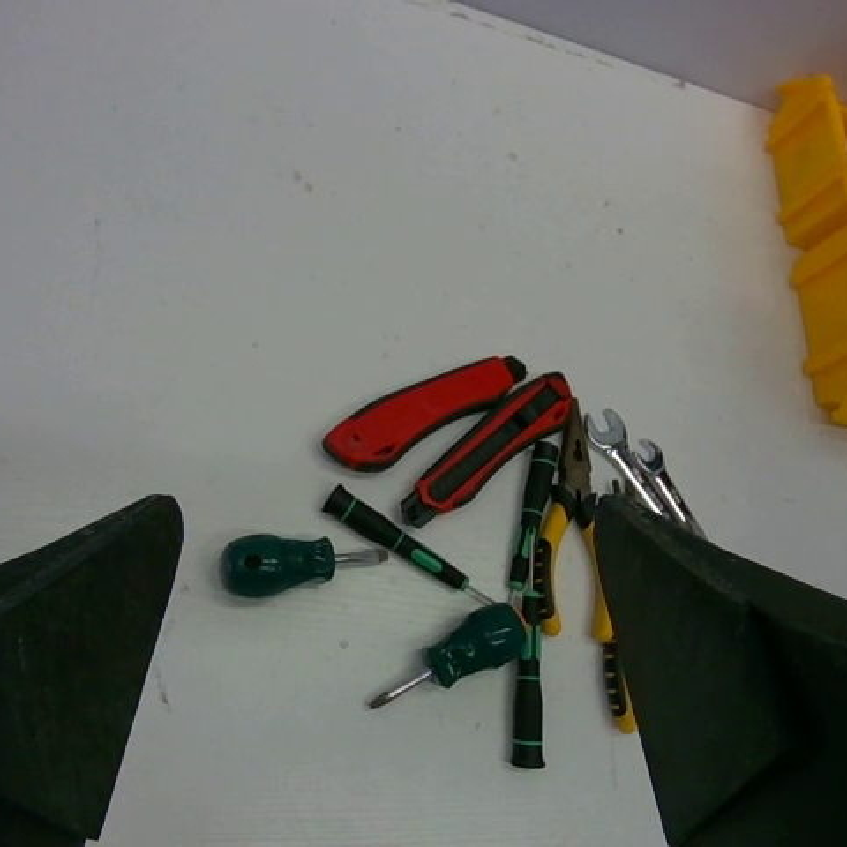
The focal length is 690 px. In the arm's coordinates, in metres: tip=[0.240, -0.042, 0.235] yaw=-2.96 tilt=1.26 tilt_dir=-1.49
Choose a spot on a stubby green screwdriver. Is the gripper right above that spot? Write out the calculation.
Stubby green screwdriver: pixel (487, 639)
Going straight down, the gripper lands at: (262, 621)
Gap right in the image ≈ 0.120 m
Gap up in the image ≈ -0.009 m
Image right, in the arm's axes = (cos(yaw), sin(yaw)) = (cos(-2.96), sin(-2.96)) = (-0.984, -0.181)
Image up, in the arm's axes = (-sin(yaw), cos(yaw)) = (0.181, -0.984)
Move = gap right × image right + gap up × image up = 0.120 × (-0.984, -0.181) + (-0.009) × (0.181, -0.984) = (-0.120, -0.013) m
Goal = tip + move = (0.240, -0.042) + (-0.120, -0.013) = (0.120, -0.055) m
Distance to move = √((-0.120)² + (-0.013)²) = 0.121 m
Lined up (within 0.02 m)? 0.121 ≥ 0.02, so no
